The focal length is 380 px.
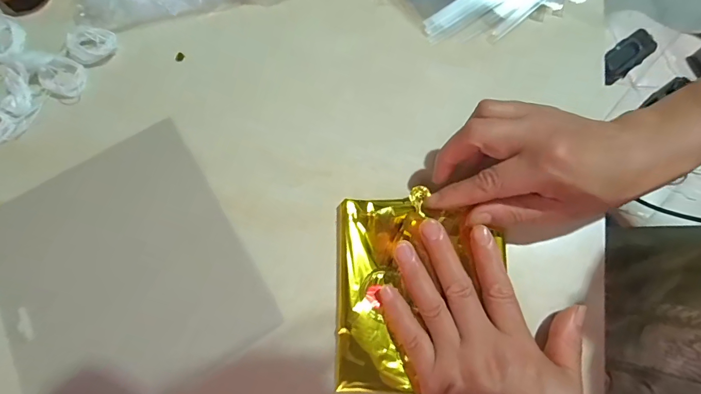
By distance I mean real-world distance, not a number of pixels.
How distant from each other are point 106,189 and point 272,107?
14.9 centimetres

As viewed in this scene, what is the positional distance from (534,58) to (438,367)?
0.896 ft

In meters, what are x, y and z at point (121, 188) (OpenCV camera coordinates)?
(-0.186, -0.007, 0.307)

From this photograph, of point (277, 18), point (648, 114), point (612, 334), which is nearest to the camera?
point (648, 114)

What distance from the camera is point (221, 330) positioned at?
10.47 inches

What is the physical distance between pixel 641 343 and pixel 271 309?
0.25 metres

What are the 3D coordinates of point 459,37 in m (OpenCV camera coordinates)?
(0.096, -0.141, 0.333)

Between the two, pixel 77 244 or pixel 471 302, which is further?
pixel 77 244

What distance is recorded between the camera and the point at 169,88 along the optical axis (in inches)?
12.83

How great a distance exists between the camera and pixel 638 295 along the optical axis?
0.29m

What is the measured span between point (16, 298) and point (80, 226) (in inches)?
2.45

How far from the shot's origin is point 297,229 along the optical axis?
280 mm

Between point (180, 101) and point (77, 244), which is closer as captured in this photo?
point (77, 244)

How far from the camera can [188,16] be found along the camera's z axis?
33.9 centimetres

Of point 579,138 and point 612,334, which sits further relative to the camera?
point 612,334

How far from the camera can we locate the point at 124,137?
0.31 meters

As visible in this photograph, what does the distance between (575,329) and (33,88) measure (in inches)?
17.98

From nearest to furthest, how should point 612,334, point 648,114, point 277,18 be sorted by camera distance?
point 648,114
point 612,334
point 277,18

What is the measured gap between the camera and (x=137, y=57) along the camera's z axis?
0.33 meters

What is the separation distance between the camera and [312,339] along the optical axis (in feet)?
0.85

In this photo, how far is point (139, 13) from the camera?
33.7 cm

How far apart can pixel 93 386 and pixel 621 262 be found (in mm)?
463

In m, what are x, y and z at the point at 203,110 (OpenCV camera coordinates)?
(-0.124, -0.073, 0.317)
